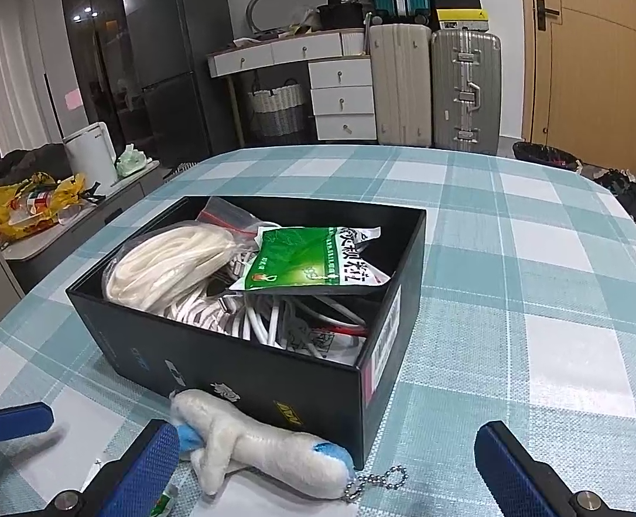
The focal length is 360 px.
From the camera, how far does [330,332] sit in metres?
0.196

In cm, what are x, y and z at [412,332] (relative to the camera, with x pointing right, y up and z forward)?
(6.1, -4.7, 22.3)

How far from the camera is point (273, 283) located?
153 mm

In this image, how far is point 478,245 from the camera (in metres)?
0.310

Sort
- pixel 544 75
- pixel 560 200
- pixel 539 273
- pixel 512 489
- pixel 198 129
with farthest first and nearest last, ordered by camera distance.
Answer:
pixel 198 129 → pixel 544 75 → pixel 560 200 → pixel 539 273 → pixel 512 489

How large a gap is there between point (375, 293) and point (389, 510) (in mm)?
100

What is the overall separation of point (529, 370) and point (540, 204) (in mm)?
282

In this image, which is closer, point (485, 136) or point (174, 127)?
point (485, 136)

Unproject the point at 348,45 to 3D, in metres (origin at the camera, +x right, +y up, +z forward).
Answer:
(0.158, 1.225, 1.788)

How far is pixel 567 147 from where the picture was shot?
1950 millimetres

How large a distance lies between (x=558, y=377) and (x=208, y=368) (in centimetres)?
20.1

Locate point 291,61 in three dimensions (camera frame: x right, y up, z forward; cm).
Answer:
(-16.0, 120.8, 195.0)

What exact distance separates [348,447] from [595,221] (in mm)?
404

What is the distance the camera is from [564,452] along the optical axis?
0.445 ft

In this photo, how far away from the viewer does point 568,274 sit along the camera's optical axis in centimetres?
26.1

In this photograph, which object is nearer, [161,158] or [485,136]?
[485,136]

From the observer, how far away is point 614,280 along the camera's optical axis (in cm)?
24.7

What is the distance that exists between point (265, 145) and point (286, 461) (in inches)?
94.04

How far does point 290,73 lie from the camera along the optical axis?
2115 mm

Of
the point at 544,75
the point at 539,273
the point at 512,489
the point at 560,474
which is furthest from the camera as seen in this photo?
the point at 544,75

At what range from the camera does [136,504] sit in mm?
67

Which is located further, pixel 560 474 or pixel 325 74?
pixel 325 74

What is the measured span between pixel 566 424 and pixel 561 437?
10mm
